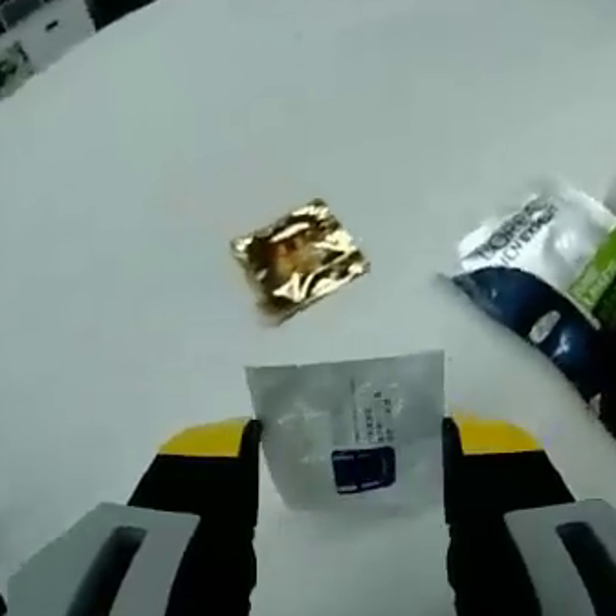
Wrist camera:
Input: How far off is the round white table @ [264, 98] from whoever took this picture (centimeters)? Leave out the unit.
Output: 32.5
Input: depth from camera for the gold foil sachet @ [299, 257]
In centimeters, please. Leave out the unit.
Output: 22.3
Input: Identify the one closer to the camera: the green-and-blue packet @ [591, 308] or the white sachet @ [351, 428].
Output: white sachet
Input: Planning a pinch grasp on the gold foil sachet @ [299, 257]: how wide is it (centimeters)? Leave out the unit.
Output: 6.2
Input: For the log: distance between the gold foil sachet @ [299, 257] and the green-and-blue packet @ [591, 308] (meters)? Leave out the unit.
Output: 0.167
